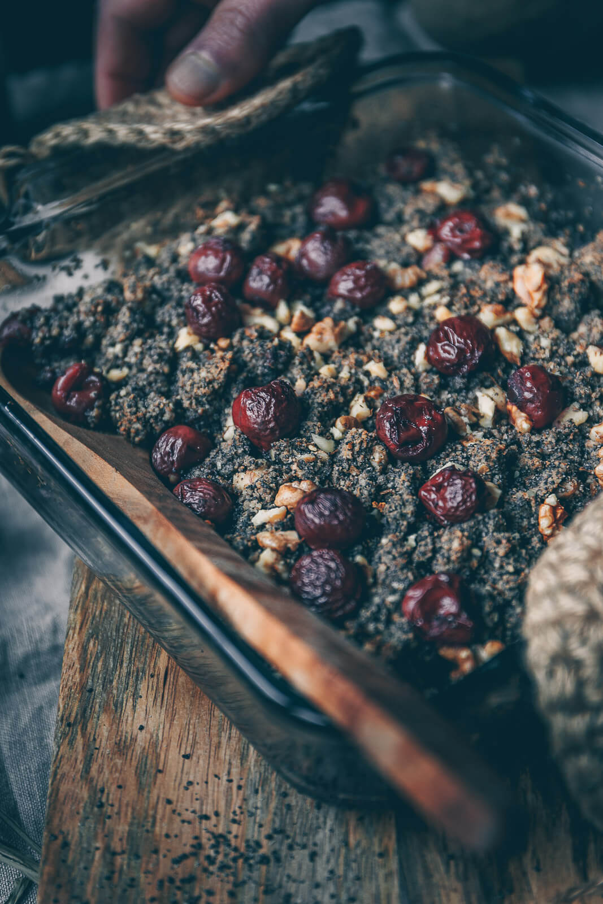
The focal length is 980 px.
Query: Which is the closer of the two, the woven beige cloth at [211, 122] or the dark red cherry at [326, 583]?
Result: the dark red cherry
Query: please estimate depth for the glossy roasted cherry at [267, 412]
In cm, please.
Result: 29.3 centimeters
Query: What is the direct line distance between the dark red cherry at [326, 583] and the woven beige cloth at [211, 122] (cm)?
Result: 16.6 centimeters
